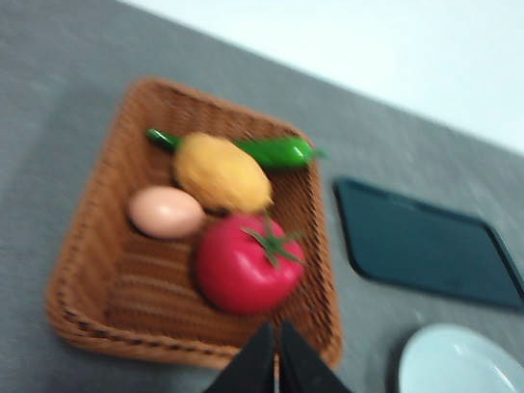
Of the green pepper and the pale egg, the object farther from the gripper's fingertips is the green pepper.
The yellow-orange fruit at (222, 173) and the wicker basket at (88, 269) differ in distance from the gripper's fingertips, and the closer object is the wicker basket.
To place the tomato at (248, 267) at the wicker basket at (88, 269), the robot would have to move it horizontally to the left in the image.
